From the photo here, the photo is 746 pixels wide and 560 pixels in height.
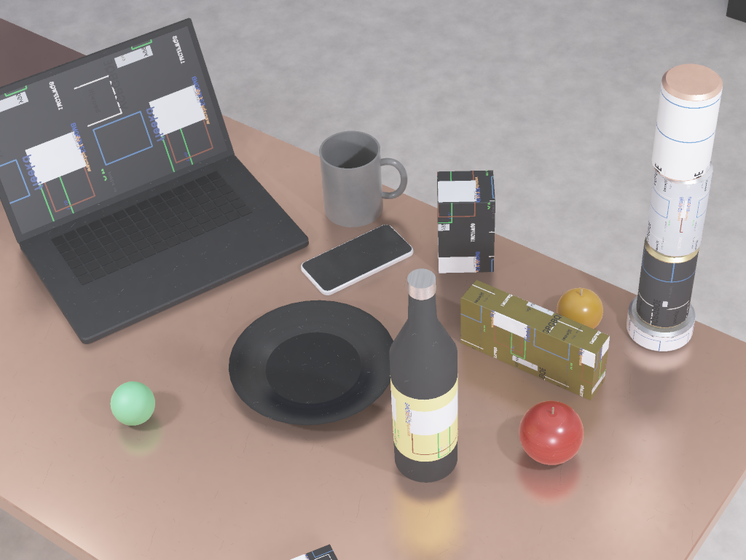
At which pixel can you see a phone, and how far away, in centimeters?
(356, 259), 191.8 centimeters

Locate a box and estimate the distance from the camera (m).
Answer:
[465, 221], 1.836 m

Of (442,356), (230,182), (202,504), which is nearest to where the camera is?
(442,356)

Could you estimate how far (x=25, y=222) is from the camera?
1.97m

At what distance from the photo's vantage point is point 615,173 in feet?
10.80

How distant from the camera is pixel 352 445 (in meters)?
1.70

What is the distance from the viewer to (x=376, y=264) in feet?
6.27

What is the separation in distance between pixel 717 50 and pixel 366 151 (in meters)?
1.92

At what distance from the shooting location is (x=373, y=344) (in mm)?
1798

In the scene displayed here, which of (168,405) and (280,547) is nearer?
(280,547)

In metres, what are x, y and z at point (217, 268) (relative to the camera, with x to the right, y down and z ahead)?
(-0.214, -0.015, 1.912)

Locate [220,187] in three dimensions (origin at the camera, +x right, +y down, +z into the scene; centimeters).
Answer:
(-22.3, -13.6, 203.5)

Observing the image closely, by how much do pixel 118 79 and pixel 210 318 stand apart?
38.6 cm

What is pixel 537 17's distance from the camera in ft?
12.35

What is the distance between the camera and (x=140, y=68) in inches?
78.43

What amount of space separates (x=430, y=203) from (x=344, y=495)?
5.459ft

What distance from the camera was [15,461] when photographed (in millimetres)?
1701

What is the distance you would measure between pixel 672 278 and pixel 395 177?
1662mm

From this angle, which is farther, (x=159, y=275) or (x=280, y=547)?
(x=159, y=275)
